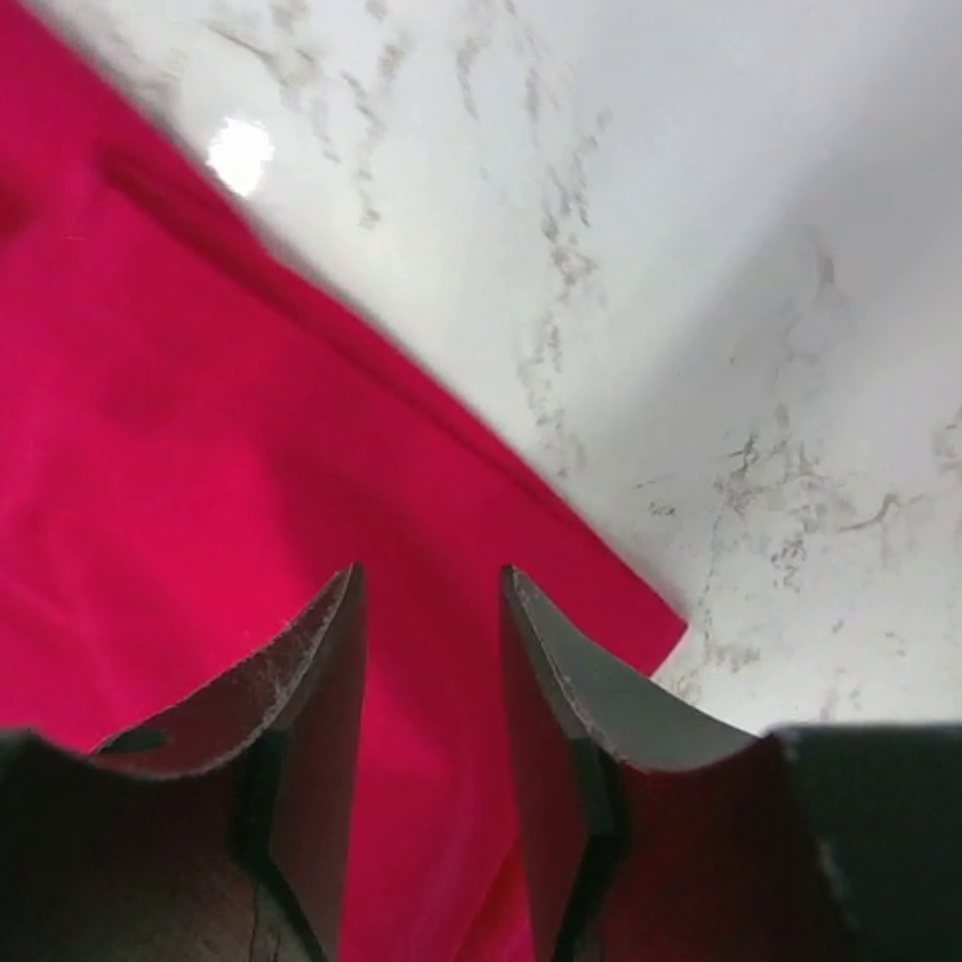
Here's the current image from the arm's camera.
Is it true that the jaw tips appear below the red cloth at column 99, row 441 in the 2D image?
Yes.
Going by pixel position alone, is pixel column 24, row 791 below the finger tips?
Yes.
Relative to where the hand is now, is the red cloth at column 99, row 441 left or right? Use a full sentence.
With the gripper as reference, the red cloth at column 99, row 441 sits to the left.
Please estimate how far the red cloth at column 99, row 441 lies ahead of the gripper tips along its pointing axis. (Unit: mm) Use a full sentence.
The fingertips would come level with the red cloth at column 99, row 441 after a forward move of 64 mm.
